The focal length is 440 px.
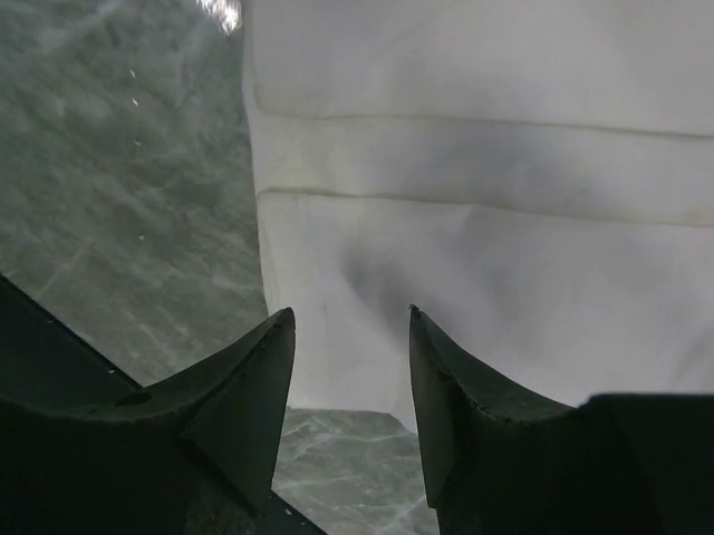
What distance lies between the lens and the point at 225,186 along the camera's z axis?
0.601ft

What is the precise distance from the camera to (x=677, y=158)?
0.148 m

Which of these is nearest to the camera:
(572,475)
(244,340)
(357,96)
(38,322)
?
(572,475)

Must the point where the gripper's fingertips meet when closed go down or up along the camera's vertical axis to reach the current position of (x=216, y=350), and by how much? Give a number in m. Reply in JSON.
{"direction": "down", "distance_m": 0.025}

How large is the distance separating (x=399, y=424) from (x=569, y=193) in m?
0.140

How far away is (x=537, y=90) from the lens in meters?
0.148

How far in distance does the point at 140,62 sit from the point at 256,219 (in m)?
0.073

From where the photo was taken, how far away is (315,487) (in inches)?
10.30

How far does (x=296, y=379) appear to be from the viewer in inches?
8.80

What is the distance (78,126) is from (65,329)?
0.379 feet

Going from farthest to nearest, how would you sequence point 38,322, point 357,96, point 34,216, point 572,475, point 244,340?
point 38,322
point 34,216
point 357,96
point 244,340
point 572,475

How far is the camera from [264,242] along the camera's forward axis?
0.630 ft

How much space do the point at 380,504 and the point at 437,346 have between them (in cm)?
19.6

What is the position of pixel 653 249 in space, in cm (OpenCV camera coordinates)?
(10.8, -0.6, 16.4)

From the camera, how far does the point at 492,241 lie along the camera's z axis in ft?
0.577

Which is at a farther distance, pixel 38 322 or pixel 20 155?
pixel 38 322

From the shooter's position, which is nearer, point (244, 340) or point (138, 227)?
point (244, 340)

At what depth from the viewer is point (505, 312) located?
0.620 feet

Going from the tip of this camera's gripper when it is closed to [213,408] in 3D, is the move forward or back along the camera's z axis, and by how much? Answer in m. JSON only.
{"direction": "back", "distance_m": 0.077}

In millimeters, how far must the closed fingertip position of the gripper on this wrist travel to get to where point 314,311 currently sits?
58

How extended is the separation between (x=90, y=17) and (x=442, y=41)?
13.0 cm

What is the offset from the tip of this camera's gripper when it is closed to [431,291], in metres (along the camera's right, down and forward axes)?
(0.034, -0.007, 0.041)

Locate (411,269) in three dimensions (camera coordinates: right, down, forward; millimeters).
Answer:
(19, 2, 187)

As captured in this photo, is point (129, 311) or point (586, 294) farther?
point (129, 311)

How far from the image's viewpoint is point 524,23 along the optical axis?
14.1 cm

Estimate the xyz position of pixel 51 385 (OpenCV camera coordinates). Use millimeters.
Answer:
(-182, 70, 252)

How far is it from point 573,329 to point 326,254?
111 mm
